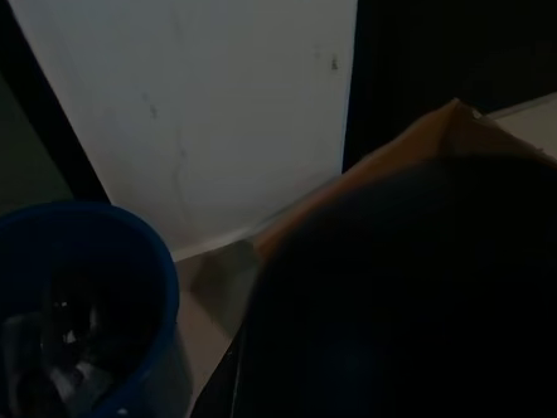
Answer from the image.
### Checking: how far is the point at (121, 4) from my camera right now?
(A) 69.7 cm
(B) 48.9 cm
B

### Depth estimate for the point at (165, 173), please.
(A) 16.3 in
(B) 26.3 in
B

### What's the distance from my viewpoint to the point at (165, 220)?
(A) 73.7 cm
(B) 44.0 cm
A

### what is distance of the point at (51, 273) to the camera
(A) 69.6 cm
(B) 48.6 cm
A

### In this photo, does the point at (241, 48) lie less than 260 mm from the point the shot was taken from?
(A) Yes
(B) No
B

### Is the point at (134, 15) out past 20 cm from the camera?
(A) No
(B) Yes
B

